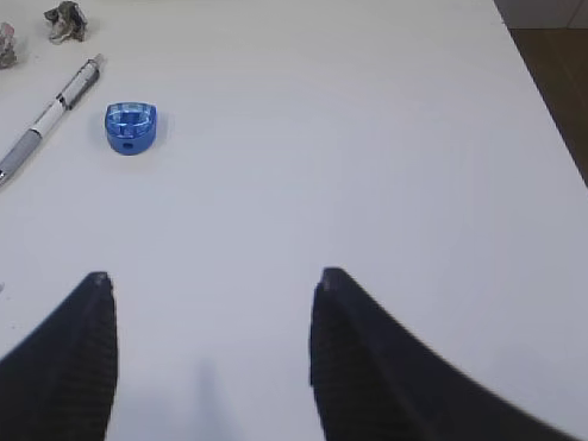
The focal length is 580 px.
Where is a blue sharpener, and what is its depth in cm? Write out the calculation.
Position in the image: (131, 121)
Endpoints: (106, 128), (155, 128)
Apparent span = 155 − 106 = 49 px
True span ≈ 3.5 cm
Depth = focal length × true span / apparent span = 580 × 3.5 / 49 = 41.4 cm
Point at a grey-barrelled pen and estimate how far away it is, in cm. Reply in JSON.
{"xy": [88, 74], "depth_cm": 46.5}
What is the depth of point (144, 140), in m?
0.418
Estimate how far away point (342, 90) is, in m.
0.464
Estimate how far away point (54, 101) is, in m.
0.443
